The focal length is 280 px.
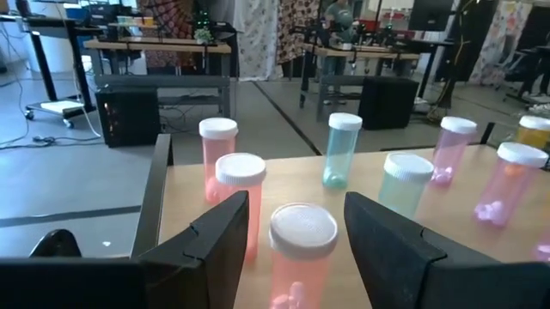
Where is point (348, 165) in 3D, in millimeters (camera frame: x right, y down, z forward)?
(62, 7, 243)

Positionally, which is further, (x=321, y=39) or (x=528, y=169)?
(x=321, y=39)

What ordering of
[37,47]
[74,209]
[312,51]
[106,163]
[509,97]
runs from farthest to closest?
[509,97] → [312,51] → [37,47] → [106,163] → [74,209]

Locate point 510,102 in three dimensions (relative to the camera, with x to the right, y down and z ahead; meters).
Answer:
(3.881, -0.899, 4.562)

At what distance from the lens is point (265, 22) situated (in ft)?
14.537

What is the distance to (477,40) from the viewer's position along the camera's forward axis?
12.066 feet

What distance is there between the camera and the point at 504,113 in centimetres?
403.2

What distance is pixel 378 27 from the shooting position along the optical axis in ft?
11.577

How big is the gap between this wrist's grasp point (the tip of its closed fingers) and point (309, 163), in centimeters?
17.6

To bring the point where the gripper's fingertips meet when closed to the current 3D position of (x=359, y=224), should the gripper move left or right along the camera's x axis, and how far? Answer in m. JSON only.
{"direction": "right", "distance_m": 0.017}

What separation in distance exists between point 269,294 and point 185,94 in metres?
2.966

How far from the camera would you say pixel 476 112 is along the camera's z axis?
3.959m

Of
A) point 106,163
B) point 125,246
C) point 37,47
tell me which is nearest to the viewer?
point 125,246

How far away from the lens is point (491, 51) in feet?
15.373

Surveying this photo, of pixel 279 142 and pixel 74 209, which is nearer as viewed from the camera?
pixel 74 209

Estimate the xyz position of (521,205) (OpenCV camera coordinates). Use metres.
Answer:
(0.210, 0.042, 0.237)

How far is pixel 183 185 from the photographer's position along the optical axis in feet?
0.766

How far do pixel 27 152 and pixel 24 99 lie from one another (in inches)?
53.73

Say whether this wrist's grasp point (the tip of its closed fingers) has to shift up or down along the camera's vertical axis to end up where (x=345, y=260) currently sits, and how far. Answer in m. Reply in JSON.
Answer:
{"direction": "down", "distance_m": 0.045}

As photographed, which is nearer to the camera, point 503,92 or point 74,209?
point 74,209

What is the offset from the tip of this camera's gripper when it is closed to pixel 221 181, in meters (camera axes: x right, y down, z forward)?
(-0.038, -0.006, 0.032)

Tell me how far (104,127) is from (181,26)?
5.091ft

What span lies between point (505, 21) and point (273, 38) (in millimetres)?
3789

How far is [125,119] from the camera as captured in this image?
2.332 m

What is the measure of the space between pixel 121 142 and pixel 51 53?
5.653 ft

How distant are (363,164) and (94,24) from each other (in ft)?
10.014

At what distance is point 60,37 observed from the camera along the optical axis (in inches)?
96.60
